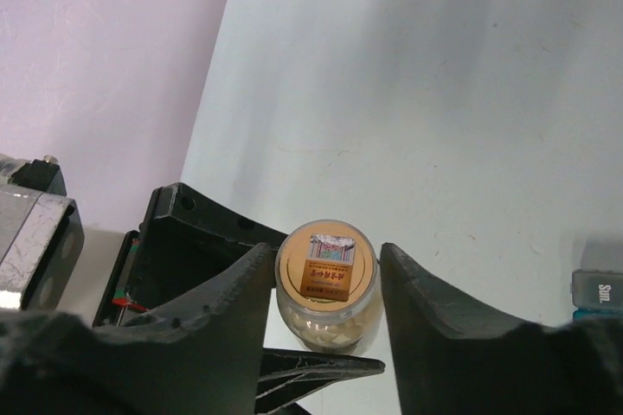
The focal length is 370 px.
- distance, fingertips to the lid at pixel [327, 264]: 0.3 in
